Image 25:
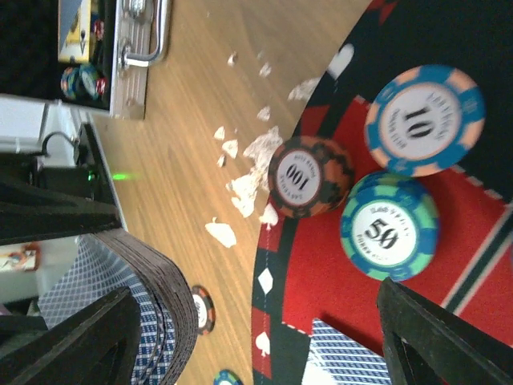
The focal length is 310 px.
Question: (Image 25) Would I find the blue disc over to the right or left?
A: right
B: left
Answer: A

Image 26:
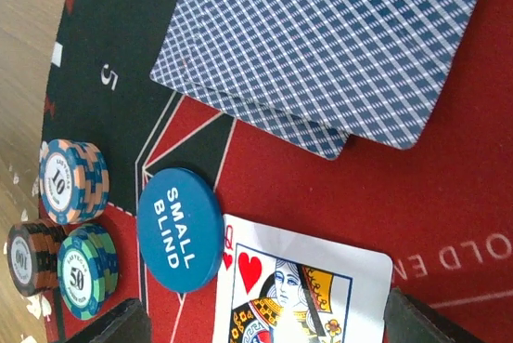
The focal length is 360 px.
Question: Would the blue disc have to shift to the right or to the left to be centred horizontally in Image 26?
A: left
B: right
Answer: B

